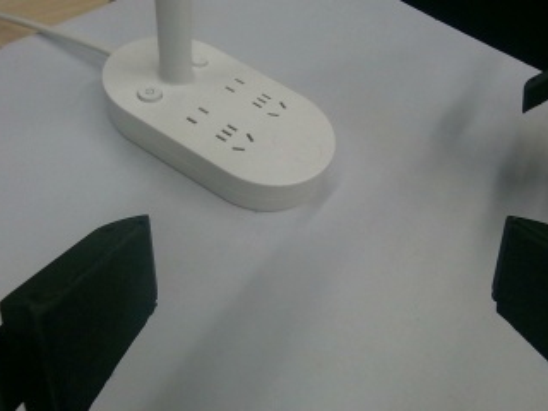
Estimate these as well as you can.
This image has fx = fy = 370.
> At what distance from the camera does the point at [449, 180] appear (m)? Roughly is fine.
0.31 m
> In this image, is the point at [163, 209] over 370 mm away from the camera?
No
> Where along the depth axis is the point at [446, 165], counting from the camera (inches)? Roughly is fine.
13 in
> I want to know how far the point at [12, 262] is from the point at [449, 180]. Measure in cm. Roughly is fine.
31 cm
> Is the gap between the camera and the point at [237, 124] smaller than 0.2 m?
No
